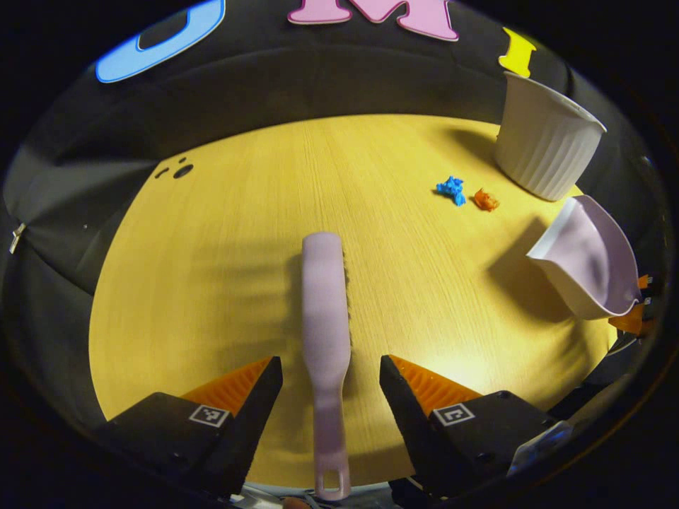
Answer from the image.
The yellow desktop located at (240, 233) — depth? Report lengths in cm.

About 26.1 centimetres.

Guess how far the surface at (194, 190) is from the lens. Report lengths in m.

Approximately 0.324 metres.

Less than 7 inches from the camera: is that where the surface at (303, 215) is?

no

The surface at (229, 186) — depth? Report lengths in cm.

Maybe 31.9 centimetres.

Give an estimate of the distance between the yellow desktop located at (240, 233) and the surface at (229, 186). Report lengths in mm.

Around 125 millimetres, point to point.

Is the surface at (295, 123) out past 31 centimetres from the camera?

yes

